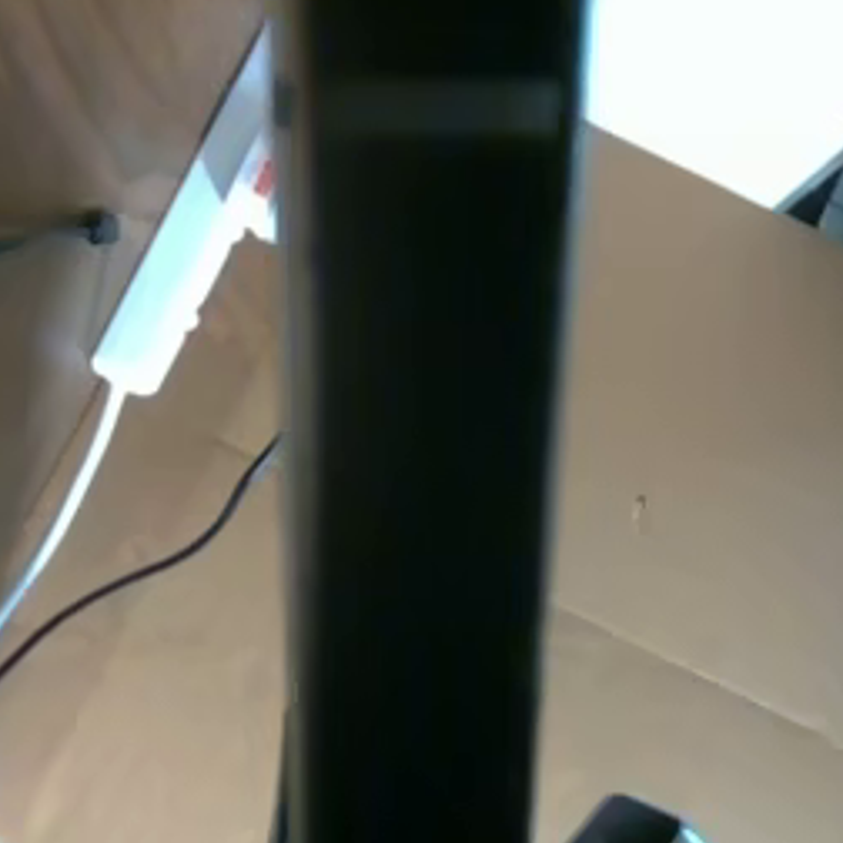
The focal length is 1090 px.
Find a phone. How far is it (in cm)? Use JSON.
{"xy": [433, 396], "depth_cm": 4.8}
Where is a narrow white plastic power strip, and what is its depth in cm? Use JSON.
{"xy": [178, 262], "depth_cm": 54.2}
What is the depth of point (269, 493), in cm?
98.8
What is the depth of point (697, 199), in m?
0.964
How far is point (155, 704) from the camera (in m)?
0.977
